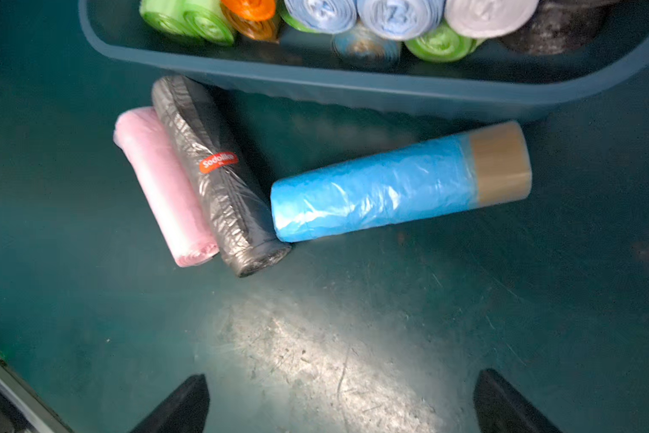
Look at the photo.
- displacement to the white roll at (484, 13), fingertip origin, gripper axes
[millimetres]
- right 74mm, up 117mm, forward 116mm
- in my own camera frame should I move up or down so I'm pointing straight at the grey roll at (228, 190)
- up
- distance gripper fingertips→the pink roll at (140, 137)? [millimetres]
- 243mm
